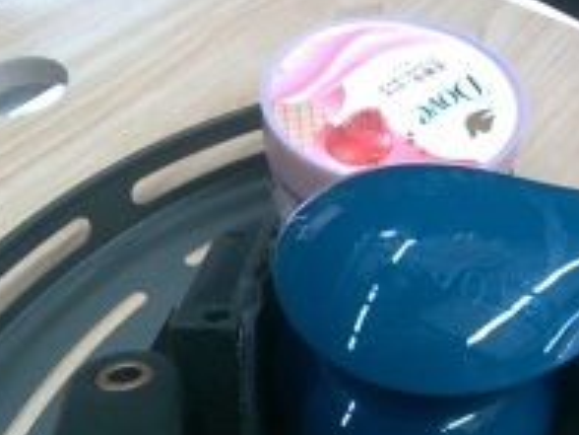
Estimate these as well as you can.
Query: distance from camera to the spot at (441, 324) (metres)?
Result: 0.074m
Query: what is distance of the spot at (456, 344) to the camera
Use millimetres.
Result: 73mm
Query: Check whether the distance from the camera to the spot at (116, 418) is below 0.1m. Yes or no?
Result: yes
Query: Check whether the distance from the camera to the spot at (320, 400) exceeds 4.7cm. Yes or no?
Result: yes
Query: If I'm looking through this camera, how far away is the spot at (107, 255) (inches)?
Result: 10.7in
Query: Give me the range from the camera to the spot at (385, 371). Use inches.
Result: 2.9in
